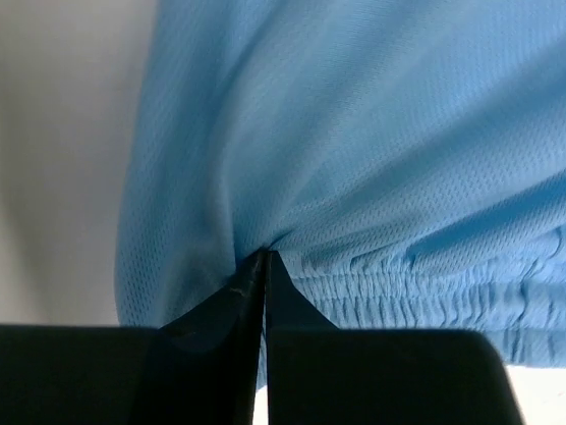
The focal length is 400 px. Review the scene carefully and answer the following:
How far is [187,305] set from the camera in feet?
0.494

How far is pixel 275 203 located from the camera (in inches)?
5.22

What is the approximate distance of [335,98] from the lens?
117 mm

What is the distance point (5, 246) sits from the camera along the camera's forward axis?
0.417 feet

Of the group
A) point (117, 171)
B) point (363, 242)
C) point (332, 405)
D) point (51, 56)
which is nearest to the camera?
point (332, 405)

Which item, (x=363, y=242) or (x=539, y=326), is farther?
(x=539, y=326)

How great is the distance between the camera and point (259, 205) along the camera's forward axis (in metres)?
0.133

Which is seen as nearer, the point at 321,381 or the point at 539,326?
the point at 321,381

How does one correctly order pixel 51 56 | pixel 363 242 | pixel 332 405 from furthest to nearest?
pixel 363 242
pixel 51 56
pixel 332 405

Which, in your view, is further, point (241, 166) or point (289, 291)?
point (241, 166)

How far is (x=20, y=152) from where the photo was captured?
0.108 meters

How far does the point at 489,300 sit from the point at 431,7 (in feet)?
0.459

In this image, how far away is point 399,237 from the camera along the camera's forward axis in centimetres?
15.1

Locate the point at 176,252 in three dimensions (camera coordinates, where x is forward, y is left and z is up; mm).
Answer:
(137, 36, -14)

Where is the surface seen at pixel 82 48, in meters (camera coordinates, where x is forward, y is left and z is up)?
(0.094, 0.048, 0.039)

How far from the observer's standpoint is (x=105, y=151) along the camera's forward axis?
0.113m

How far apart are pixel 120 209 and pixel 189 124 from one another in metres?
0.037

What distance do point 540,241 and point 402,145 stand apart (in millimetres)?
92

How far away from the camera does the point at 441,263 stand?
165 millimetres

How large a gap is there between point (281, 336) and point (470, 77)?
0.118 m

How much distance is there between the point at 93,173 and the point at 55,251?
0.116 ft

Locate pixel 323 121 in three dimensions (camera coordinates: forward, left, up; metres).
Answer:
(0.120, -0.012, 0.027)

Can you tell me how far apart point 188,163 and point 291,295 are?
2.00 inches
